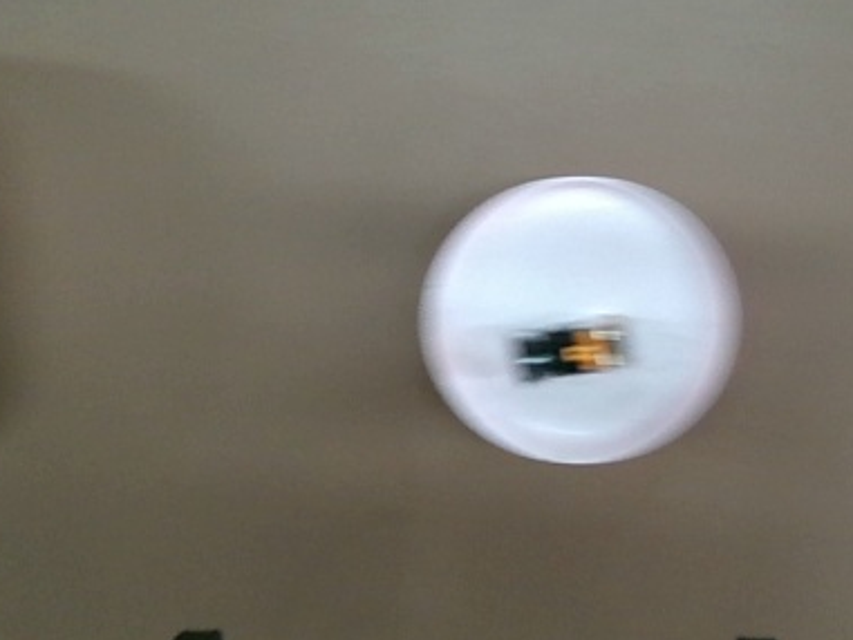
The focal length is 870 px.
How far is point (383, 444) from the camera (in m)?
0.58
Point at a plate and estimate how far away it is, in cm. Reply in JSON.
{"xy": [587, 240], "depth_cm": 54.1}
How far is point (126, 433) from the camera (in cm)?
58.5
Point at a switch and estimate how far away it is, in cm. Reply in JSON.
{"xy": [574, 350], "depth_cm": 52.7}
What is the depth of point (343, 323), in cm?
56.0
